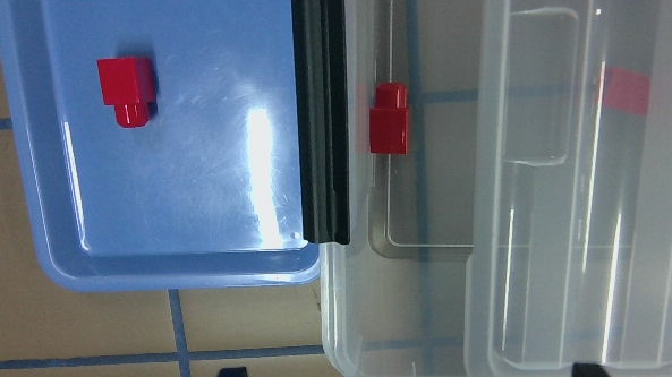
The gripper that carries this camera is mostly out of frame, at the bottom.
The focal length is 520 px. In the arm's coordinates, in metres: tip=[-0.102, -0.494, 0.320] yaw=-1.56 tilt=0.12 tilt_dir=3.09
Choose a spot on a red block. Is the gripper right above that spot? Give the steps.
Red block: pixel (127, 77)
Spot straight below the gripper: (382, 172)
Offset right in the image ≈ -0.208 m
Offset up in the image ≈ 0.087 m
Image right, in the arm's axes = (cos(yaw), sin(yaw)) = (cos(-1.56), sin(-1.56)) = (0.011, -1.000)
Image up, in the arm's axes = (-sin(yaw), cos(yaw)) = (1.000, 0.011)
Move = offset right × image right + offset up × image up = -0.208 × (0.011, -1.000) + 0.087 × (1.000, 0.011) = (0.085, 0.209) m
Target = tip + move = (-0.102, -0.494) + (0.085, 0.209) = (-0.017, -0.285) m
Distance to move = √(0.085² + 0.209²) = 0.226 m
Lined up (within 0.02 m)? 0.226 ≥ 0.02, so no
